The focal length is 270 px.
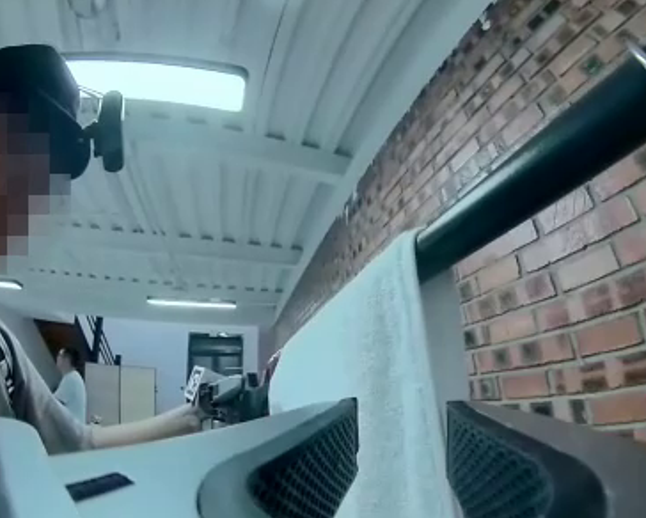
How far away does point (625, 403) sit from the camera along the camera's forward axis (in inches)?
8.06

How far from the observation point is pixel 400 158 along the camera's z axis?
3.299ft

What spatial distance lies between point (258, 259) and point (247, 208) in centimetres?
73.7

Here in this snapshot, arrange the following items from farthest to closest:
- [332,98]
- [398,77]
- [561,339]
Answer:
1. [332,98]
2. [398,77]
3. [561,339]

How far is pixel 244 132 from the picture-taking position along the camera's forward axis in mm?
1682

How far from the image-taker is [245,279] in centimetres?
387.8

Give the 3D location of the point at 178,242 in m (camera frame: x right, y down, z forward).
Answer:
(-1.533, -0.181, 2.831)

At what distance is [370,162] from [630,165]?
1147 millimetres

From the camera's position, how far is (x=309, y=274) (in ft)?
7.54

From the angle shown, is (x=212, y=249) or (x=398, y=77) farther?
(x=212, y=249)

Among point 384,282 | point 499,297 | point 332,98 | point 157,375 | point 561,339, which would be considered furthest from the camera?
point 157,375

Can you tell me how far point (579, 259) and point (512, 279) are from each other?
6.04 inches

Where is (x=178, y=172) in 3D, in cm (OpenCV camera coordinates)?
(-111.4, -64.2, 199.8)

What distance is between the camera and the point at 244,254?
299.0 cm

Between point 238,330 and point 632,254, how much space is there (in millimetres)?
5949

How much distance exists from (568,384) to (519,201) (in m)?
0.47

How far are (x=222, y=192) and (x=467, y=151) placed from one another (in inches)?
79.14

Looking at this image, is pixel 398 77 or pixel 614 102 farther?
pixel 398 77

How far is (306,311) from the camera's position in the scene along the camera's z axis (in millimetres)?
2307

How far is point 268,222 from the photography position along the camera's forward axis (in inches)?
103.60

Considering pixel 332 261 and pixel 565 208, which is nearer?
pixel 565 208

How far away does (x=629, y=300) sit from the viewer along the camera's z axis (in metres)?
0.23

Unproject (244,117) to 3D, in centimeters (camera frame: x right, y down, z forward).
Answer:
(-51.2, -85.4, 159.6)
